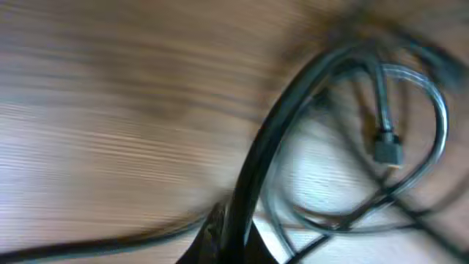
From where this photo was taken, how far away is the plug near 388,155?
(a) 15.4 centimetres
(b) 24.5 centimetres
Answer: (a) 15.4 centimetres
Can I get the width of the plug near 388,155 in cm?
Answer: 1.7 centimetres
